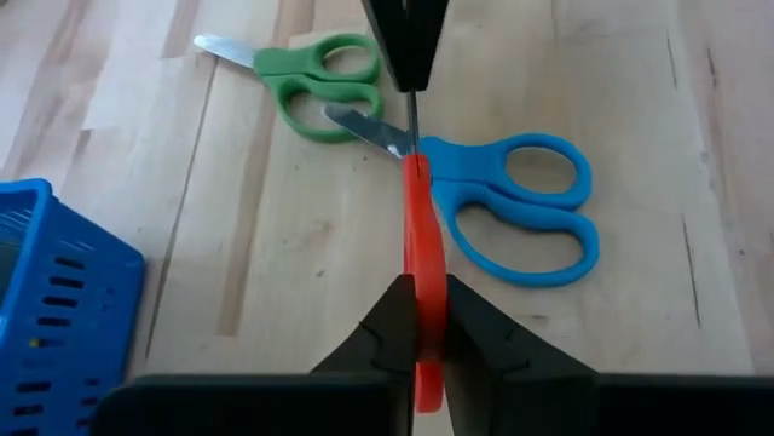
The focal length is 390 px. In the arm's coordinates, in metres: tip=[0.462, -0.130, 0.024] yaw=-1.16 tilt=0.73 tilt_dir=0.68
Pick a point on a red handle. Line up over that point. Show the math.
Red handle: at (420, 291)
Spot straight below the gripper: (426, 290)
Error right in the picture ~ 0.002 m
Error up in the picture ~ -0.004 m
Picture right, in the arm's axes = (cos(yaw), sin(yaw)) = (cos(-1.16), sin(-1.16)) = (0.399, -0.917)
Picture up, in the arm's axes = (-sin(yaw), cos(yaw)) = (0.917, 0.399)
Move = error right * picture right + error up * picture up = 0.002 * (0.399, -0.917) + (-0.004) * (0.917, 0.399) = (-0.003, -0.003) m
Goal = tip + move = (0.462, -0.130) + (-0.003, -0.003) = (0.459, -0.133) m
Distance to move = sqrt((-0.003)**2 + (-0.003)**2) = 0.004 m
Lined up before the move (within 0.02 m)? 0.004 < 0.02, so yes
